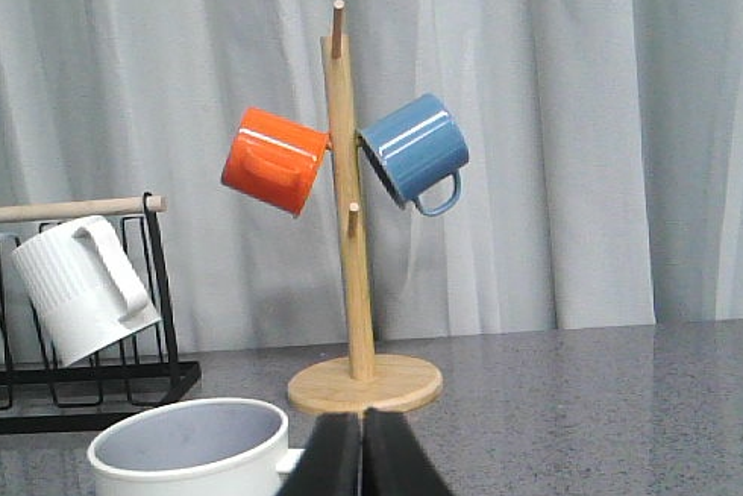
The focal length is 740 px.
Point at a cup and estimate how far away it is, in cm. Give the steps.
Position in the image: (414, 147)
Endpoints: (383, 182), (462, 136)
Size in pixels = √((462 − 383)² + (182 − 136)²) = 91 px
Real size ≈ 7.3 cm
Distance from the camera = focal length × real size ÷ size in pixels = 740 × 7.3 ÷ 91 = 59.4 cm
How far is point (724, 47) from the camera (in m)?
0.70
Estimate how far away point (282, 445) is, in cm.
30.6
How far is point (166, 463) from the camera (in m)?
0.35
